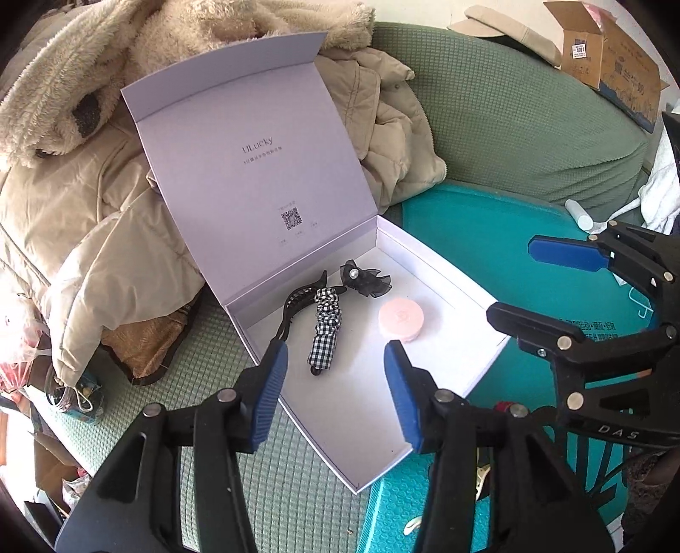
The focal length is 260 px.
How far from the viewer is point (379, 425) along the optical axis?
0.224 meters

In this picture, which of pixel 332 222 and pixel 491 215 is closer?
pixel 332 222

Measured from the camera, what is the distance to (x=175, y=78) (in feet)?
0.518

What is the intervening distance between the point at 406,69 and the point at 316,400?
1.573 ft

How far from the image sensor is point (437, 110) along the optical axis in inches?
16.37

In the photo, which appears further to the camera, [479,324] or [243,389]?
[479,324]

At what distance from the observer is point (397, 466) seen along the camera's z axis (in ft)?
0.637

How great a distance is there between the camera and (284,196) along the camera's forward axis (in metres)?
0.270

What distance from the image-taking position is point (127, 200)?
0.643ft

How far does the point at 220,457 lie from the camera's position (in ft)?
0.165

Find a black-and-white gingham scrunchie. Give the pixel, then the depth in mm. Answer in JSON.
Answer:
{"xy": [324, 328], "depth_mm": 267}

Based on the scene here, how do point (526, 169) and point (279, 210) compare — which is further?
point (526, 169)

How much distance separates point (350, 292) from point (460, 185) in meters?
0.352

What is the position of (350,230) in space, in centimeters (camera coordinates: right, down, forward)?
(1.9, -5.4, 31.9)

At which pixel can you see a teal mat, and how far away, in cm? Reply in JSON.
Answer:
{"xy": [489, 238], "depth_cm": 37.6}

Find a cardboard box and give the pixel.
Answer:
(608, 55)

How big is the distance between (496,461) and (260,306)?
0.908 ft

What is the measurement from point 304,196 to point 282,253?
0.224 feet

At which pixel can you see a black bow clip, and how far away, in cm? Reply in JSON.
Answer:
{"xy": [366, 281], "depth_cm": 29.5}

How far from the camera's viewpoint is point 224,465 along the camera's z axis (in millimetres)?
48

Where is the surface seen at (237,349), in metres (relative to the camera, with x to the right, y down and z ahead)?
(-0.117, 0.090, 0.288)

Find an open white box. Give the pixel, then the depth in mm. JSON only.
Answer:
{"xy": [451, 357], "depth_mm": 259}

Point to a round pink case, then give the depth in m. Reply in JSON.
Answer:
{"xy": [402, 320], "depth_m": 0.271}
